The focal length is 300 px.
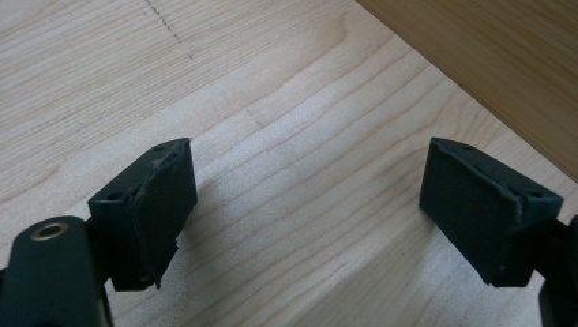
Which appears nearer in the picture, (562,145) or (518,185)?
(518,185)

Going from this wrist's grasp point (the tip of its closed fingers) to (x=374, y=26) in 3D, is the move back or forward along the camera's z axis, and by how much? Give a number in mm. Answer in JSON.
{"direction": "forward", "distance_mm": 24}

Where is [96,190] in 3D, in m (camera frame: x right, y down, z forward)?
(-0.067, 0.009, 0.101)

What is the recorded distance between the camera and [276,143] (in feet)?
0.360

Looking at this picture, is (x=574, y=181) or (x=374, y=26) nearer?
(x=574, y=181)

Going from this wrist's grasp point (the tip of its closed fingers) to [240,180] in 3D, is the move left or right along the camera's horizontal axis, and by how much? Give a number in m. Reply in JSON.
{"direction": "left", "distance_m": 0.027}

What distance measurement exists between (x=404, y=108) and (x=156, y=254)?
3.94 inches

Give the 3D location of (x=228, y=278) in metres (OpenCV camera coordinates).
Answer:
(-0.019, 0.035, 0.090)

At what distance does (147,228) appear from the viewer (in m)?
0.063

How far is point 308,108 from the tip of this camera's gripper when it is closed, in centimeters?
2.4

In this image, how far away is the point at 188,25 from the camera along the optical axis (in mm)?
135

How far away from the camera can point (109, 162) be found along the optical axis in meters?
0.106

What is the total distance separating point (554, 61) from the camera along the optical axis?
0.295 feet

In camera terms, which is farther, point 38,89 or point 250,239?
point 38,89

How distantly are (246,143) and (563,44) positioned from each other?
0.103 meters

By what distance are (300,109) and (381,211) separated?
0.049 m

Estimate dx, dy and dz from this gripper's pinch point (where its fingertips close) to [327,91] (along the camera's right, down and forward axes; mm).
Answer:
(6, -31, 8)

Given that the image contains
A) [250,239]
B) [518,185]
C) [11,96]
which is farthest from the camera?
[11,96]

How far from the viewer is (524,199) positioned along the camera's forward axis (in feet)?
0.201

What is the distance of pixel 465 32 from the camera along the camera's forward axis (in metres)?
0.107

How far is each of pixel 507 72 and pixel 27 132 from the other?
176 millimetres

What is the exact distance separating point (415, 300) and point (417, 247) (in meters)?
0.016

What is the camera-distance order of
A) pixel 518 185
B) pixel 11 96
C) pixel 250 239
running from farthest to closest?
pixel 11 96, pixel 250 239, pixel 518 185

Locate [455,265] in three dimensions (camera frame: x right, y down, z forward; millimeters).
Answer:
(52, 32, 92)

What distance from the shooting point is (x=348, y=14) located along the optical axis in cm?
13.8

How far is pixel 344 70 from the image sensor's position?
0.124 meters

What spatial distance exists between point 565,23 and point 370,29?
69 mm
